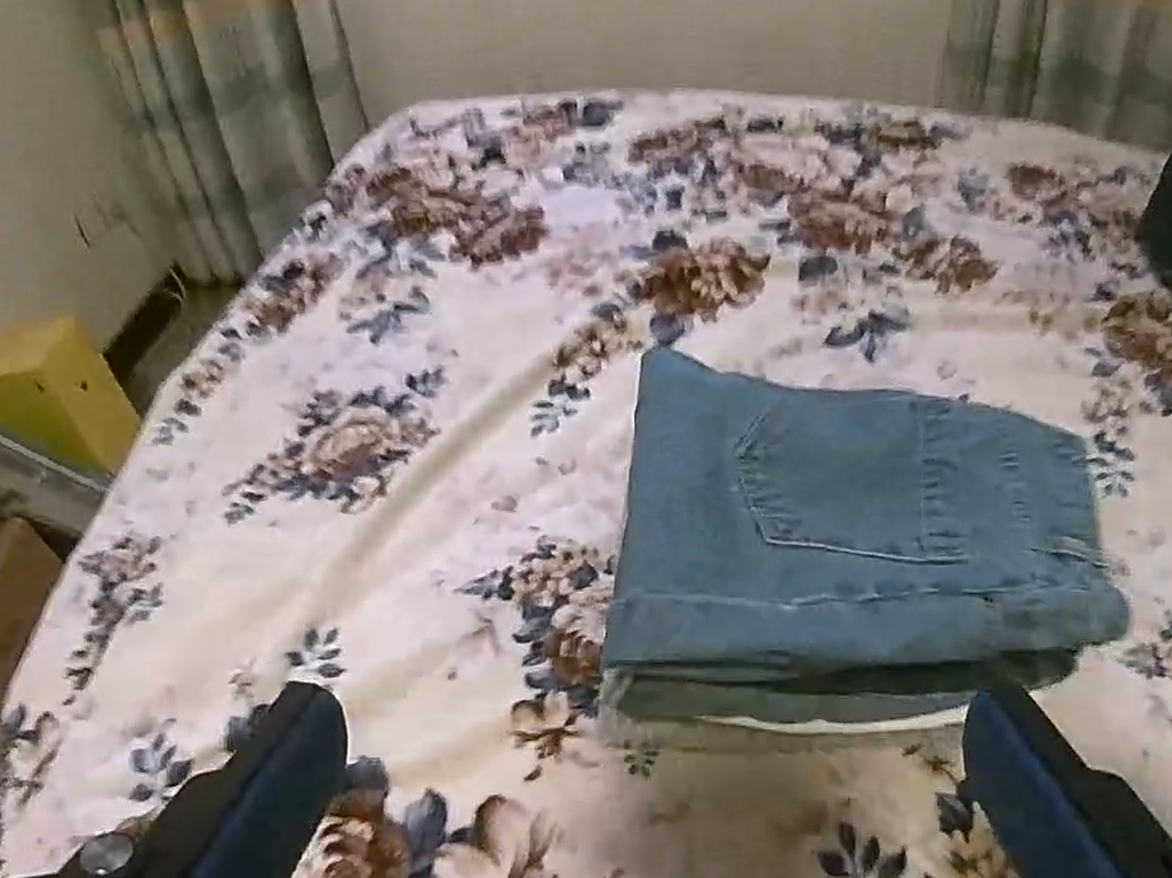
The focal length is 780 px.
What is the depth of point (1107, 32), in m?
1.130
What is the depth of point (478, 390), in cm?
77.3
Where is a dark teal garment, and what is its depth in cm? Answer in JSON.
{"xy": [824, 555], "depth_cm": 42.4}
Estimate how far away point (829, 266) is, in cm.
89.7
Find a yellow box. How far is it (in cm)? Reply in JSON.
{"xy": [47, 389], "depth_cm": 111.4}
